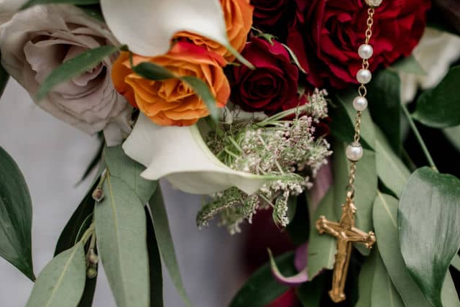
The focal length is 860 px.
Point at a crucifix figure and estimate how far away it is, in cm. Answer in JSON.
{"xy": [344, 244], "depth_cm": 35.2}
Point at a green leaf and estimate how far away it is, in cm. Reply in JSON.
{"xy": [123, 255], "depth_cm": 31.6}
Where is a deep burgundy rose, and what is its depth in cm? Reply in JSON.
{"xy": [347, 8], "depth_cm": 33.6}
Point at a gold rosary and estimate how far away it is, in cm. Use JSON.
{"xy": [363, 74], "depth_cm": 34.3}
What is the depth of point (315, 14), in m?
0.335
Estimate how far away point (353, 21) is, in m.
0.340
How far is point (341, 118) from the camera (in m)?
0.367
